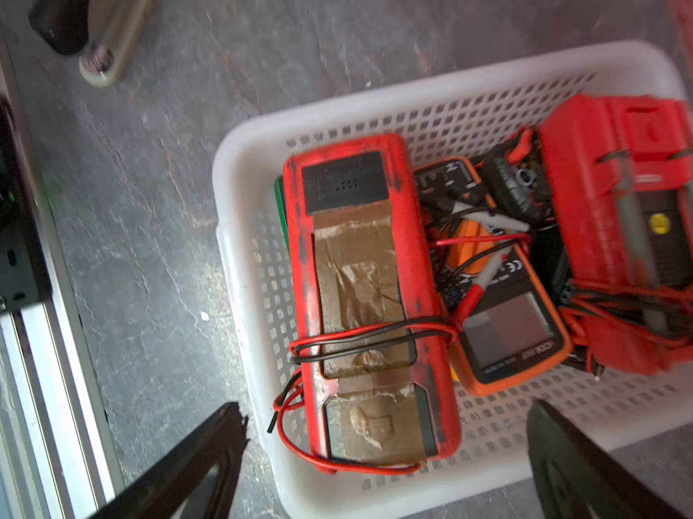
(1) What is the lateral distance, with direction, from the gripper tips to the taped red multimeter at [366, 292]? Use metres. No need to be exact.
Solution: Left: 0.01 metres
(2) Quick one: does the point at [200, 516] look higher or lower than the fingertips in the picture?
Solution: Lower
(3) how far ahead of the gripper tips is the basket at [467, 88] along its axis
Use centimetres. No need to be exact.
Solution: 17 centimetres
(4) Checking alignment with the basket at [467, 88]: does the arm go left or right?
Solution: Right
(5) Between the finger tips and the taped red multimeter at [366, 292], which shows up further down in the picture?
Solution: The finger tips
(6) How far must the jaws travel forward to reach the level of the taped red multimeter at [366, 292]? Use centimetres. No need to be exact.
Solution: 8 centimetres
